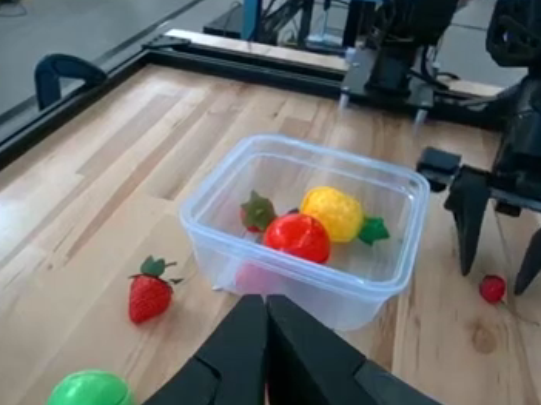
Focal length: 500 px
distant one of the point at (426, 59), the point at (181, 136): the point at (426, 59)
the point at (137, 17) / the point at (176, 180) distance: 378.7 cm
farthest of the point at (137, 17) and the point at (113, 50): the point at (137, 17)
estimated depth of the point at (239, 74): 76.2 cm
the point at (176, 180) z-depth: 51.9 cm
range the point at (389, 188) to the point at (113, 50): 322.2 cm
